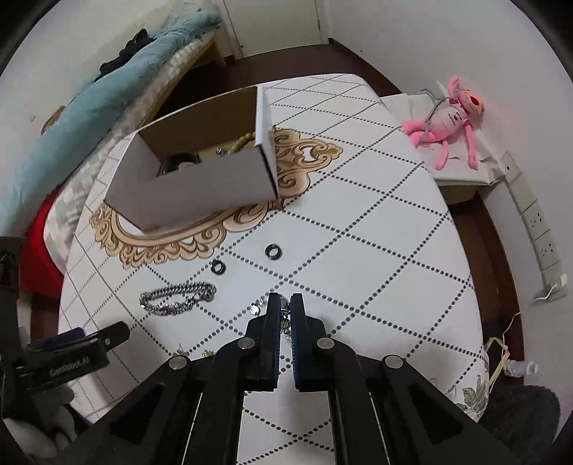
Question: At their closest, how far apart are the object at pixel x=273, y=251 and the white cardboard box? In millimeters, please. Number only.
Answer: 44

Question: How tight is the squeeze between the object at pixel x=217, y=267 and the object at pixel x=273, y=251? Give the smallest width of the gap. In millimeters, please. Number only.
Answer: 39

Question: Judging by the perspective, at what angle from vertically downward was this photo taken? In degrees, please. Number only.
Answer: 29

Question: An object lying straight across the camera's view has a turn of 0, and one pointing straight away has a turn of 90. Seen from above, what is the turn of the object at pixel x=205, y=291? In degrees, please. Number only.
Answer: 11

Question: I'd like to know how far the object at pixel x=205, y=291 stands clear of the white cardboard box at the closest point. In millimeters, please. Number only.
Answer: 69

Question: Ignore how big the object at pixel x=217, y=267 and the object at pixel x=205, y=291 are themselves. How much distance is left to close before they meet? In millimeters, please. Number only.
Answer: 10

